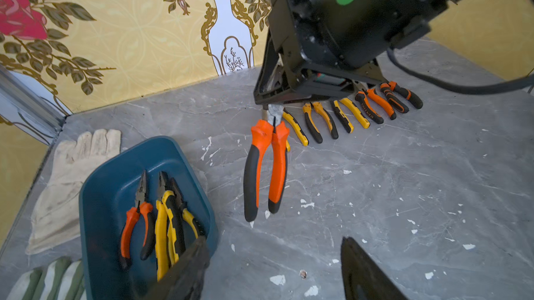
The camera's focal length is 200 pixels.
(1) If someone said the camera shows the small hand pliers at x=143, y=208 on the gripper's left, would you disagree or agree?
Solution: Agree.
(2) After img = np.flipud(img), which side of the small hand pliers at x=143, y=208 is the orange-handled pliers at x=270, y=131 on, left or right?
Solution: Right.
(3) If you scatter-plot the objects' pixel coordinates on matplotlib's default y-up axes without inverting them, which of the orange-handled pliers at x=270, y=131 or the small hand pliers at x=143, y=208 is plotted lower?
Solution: The orange-handled pliers.
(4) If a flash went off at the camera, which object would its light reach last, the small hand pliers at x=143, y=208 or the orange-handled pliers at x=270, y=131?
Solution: The small hand pliers.
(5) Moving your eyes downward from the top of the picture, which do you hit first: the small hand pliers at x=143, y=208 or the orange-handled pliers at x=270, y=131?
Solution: The orange-handled pliers.
